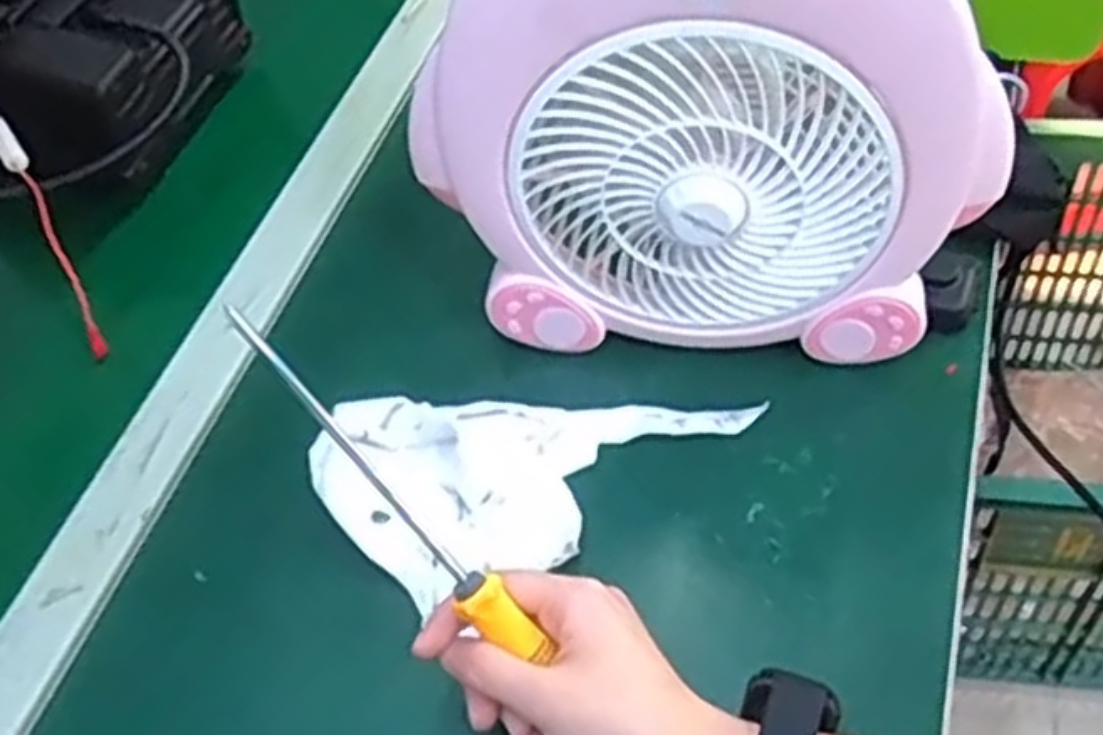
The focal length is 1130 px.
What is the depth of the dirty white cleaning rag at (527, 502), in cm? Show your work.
Edges: (334, 406), (766, 412)
Physical size ≈ 21.7 cm
Size in pixels = √((766 - 334)² + (412 - 406)²) = 432 px
Distance = focal length · physical size / size in pixels = 1130 · 21.7 / 432 = 56.8 cm
